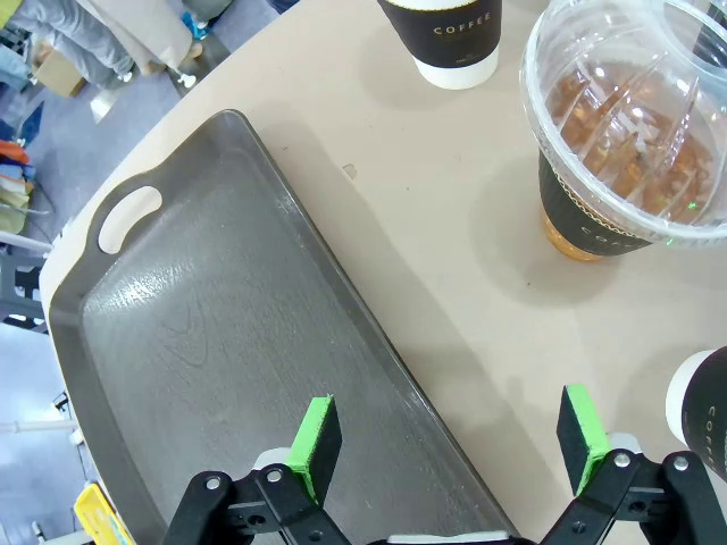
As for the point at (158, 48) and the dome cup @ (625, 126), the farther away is the point at (158, 48).
